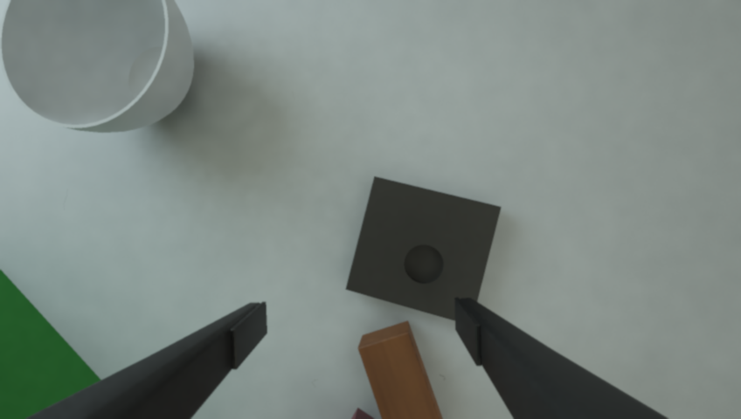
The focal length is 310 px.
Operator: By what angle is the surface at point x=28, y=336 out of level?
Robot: 90 deg
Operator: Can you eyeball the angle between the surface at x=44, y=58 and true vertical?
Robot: 18 deg
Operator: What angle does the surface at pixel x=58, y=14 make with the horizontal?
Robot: 72 deg
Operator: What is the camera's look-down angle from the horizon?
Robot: 84 deg
